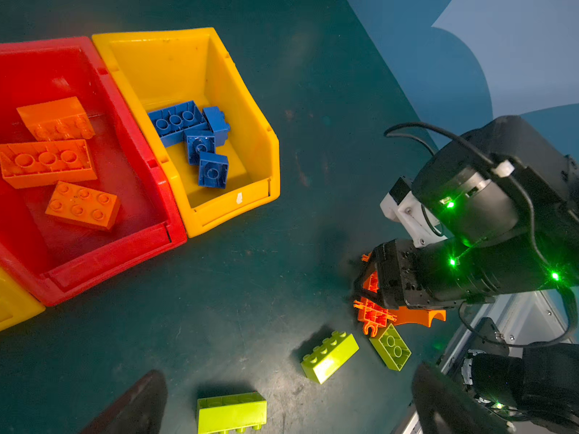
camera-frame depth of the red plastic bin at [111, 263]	206 mm
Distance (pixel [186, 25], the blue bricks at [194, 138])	198 mm
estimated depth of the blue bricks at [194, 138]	276 mm
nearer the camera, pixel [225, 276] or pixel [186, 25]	Pixel [225, 276]
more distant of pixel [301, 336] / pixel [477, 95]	Pixel [477, 95]
